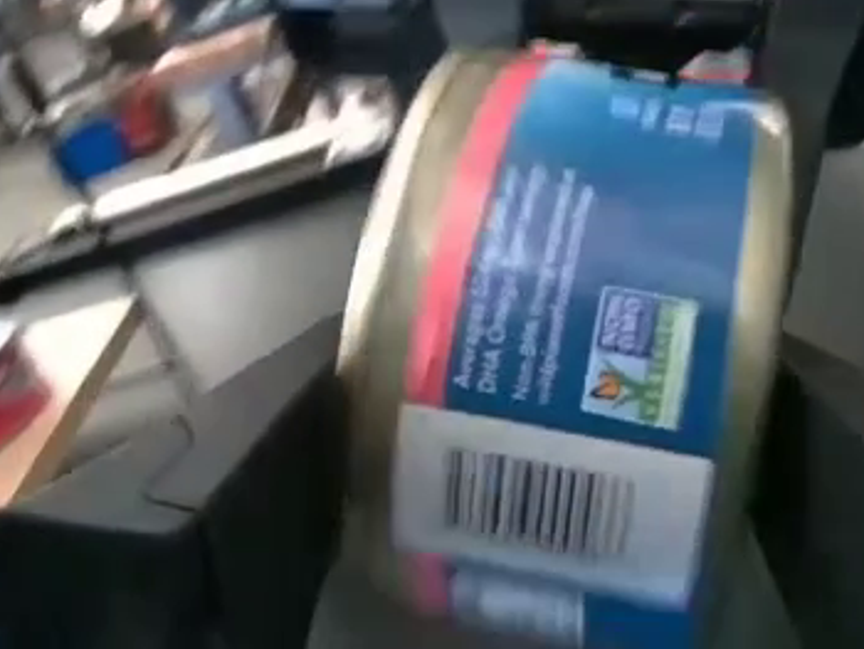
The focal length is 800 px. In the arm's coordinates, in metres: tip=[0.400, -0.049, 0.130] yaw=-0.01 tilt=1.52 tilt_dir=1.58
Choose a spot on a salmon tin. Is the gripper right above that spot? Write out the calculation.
Salmon tin: pixel (566, 331)
Spot straight below the gripper: (546, 354)
Offset right in the picture ≈ 0.004 m
Offset up in the picture ≈ -0.022 m (measured in the arm's xy plane; from this camera angle, the point appears above the landing spot)
Picture right, in the arm's axes = (cos(yaw), sin(yaw)) = (cos(-0.01), sin(-0.01)) = (1.000, -0.010)
Picture up, in the arm's axes = (-sin(yaw), cos(yaw)) = (0.010, 1.000)
Move = offset right × picture right + offset up × picture up = 0.004 × (1.000, -0.010) + (-0.022) × (0.010, 1.000) = (0.004, -0.022) m
New position = tip + move = (0.400, -0.049) + (0.004, -0.022) = (0.404, -0.071) m
Length of the move = √(0.004² + (-0.022)²) = 0.022 m
Lined up (within 0.02 m)? 0.022 ≥ 0.02, so no
